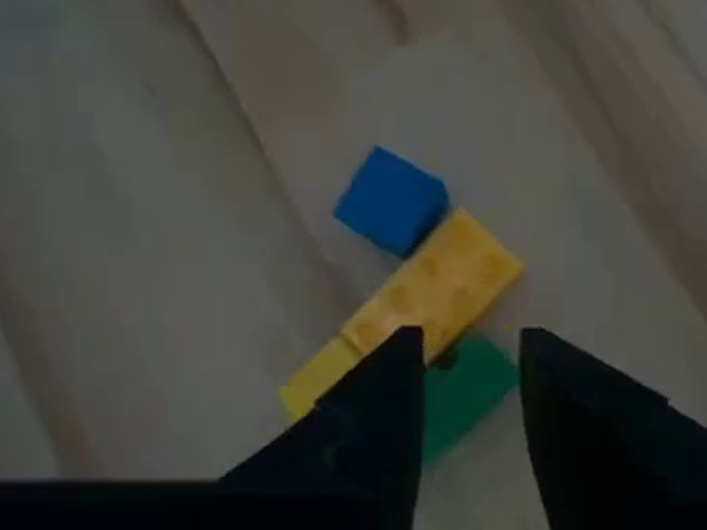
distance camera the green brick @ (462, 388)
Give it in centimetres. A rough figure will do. 20 cm
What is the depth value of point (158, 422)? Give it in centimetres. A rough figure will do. 26 cm
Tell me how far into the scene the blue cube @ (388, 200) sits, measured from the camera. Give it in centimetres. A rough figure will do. 22 cm
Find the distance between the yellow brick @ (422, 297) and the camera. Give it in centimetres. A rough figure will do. 22 cm
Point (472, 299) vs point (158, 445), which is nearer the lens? Point (472, 299)
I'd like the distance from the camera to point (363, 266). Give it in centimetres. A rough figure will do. 25 cm
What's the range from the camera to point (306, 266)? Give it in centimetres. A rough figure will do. 25 cm
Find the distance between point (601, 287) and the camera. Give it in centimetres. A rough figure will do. 23 cm
